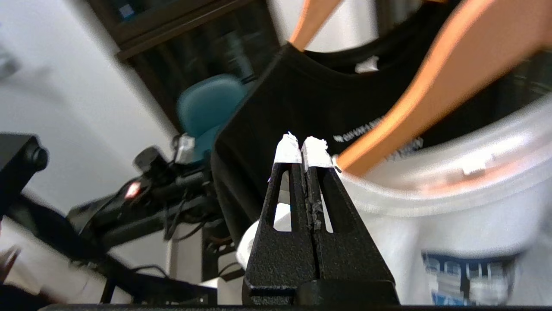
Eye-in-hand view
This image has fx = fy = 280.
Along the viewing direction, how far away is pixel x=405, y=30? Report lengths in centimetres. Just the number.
35.7
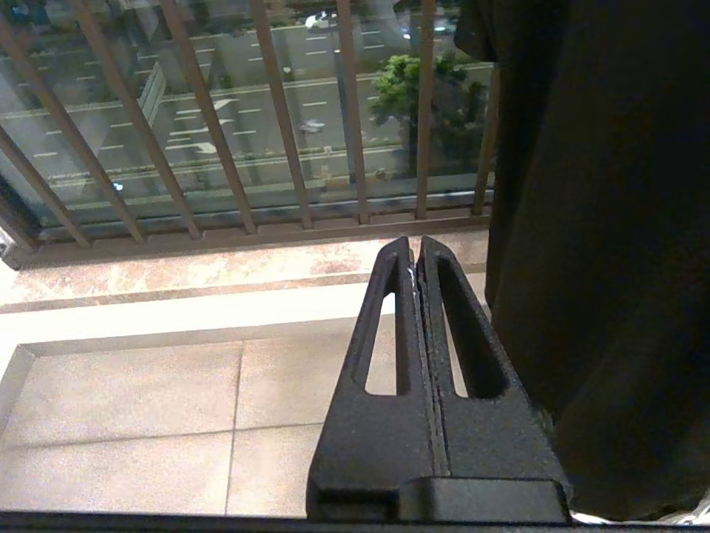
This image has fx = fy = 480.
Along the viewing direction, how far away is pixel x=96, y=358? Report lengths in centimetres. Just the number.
127.2
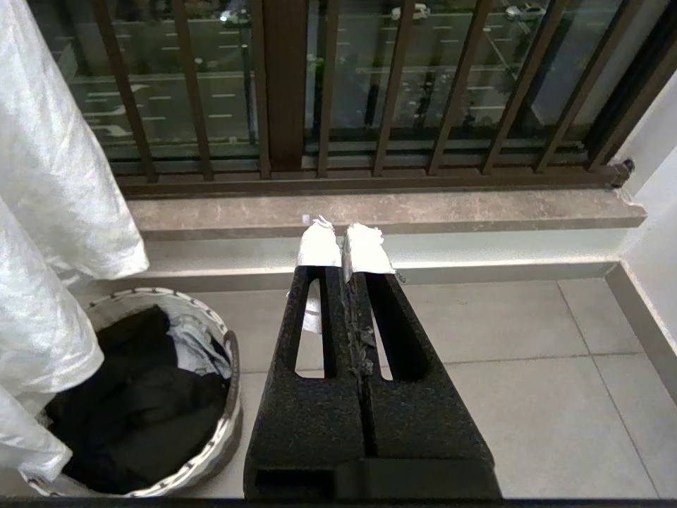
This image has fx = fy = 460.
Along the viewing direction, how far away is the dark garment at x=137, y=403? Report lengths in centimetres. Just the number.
71.5
